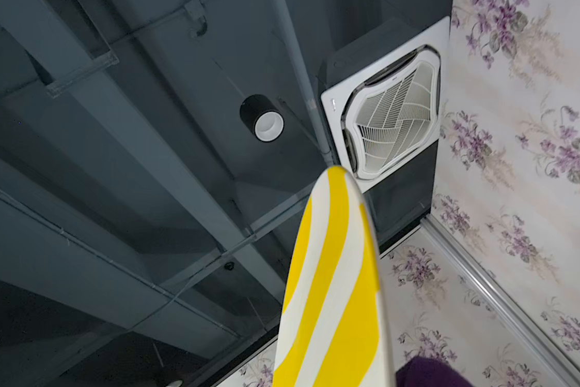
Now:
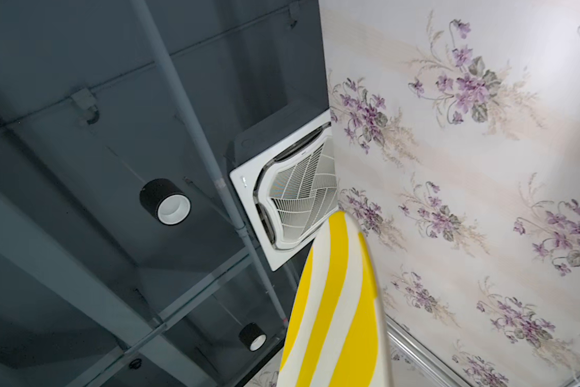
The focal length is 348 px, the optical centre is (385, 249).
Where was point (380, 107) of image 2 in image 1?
[521, 4]
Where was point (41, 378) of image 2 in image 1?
[159, 265]
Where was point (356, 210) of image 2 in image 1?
[461, 138]
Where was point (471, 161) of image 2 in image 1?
out of view
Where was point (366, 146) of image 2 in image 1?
[490, 58]
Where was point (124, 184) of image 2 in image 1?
[227, 98]
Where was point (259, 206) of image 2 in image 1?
[345, 132]
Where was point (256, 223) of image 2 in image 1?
[341, 149]
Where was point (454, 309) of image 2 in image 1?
[558, 263]
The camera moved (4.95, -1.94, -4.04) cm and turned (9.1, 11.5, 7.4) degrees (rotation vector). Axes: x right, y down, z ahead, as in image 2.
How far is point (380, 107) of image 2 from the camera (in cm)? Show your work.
Same point in image 1: (521, 4)
Lens distortion: small, but non-square pixels can throw off triangulation
Depth ≈ 52.3 cm
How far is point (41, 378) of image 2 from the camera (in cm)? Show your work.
Same point in image 1: (159, 265)
Lens distortion: small, but non-square pixels can throw off triangulation
Depth ≈ 217.6 cm
